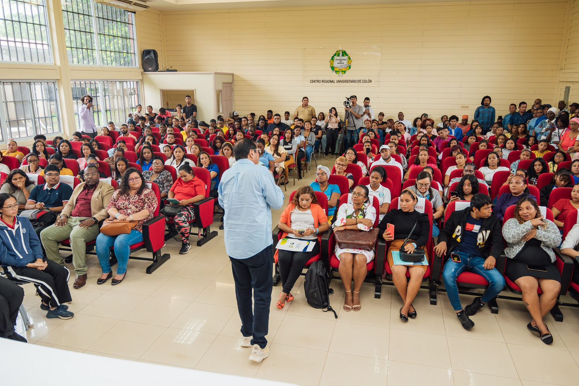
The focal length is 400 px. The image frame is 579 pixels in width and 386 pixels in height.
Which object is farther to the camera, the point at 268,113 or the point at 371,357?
the point at 268,113

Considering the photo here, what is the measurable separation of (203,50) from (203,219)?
974 cm

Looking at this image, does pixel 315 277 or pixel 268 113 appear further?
pixel 268 113

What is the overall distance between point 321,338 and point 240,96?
1108 cm

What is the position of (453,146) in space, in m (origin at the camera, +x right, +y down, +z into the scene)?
(2.71, -0.76, 6.63)

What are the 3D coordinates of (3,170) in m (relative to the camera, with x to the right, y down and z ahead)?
(-4.21, -0.34, 5.94)

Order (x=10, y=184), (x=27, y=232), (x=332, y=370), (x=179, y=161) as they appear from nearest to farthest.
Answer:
(x=332, y=370) → (x=27, y=232) → (x=10, y=184) → (x=179, y=161)

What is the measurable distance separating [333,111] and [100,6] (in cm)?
687

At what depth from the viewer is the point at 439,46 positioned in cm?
1129

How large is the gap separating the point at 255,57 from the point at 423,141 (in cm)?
741

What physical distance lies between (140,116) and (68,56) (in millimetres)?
2105

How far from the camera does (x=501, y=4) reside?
10631 mm

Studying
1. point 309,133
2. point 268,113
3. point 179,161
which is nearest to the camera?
point 179,161

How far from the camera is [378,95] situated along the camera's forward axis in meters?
12.0

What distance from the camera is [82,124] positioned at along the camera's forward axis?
9581mm

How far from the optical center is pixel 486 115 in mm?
10677

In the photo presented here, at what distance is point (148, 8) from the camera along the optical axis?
12246 mm

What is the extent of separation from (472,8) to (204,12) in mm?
7897

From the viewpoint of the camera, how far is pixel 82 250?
4.19 metres

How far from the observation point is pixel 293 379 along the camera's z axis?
9.02 ft

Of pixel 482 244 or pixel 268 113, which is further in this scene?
pixel 268 113

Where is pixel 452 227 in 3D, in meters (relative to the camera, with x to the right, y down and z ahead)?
(1.53, 0.32, 3.76)

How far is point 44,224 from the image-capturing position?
15.2ft
